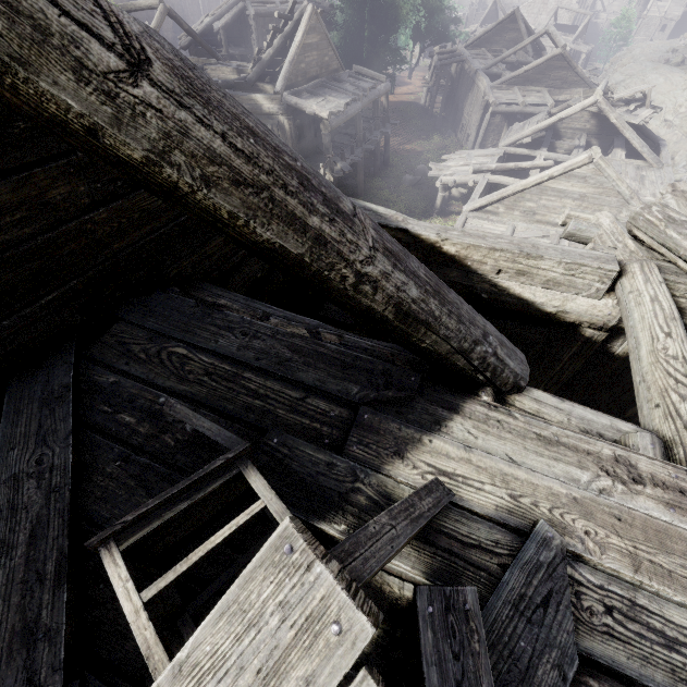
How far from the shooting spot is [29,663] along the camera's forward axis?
4.42 ft

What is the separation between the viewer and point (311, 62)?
61.3ft

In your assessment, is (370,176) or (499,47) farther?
(499,47)

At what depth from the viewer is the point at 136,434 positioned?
2.13 m

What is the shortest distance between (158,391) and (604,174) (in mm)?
17191

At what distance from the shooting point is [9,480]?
1.83 meters

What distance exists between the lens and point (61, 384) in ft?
7.36

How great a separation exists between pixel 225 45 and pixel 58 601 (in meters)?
37.0

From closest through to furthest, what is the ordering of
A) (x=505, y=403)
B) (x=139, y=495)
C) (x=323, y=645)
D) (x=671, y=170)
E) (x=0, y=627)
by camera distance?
(x=323, y=645), (x=0, y=627), (x=139, y=495), (x=505, y=403), (x=671, y=170)

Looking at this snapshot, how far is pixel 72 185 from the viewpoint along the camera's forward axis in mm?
2283

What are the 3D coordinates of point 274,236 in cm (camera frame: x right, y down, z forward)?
(-27, -42, 138)

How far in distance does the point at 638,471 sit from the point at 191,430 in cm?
273

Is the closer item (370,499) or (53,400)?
(370,499)

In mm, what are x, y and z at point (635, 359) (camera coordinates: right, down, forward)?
(2598, 144, 3090)

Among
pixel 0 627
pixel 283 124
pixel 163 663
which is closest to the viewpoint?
pixel 163 663

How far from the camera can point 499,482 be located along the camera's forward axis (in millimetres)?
1988

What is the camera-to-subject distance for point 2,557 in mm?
1593

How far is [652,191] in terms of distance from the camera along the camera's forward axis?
17618 millimetres

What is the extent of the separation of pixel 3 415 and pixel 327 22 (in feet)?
124

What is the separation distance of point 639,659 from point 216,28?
38216 millimetres

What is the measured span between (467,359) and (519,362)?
0.54 m

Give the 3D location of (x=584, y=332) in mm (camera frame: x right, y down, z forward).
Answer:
(3041, -140, 4387)

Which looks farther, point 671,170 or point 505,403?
point 671,170
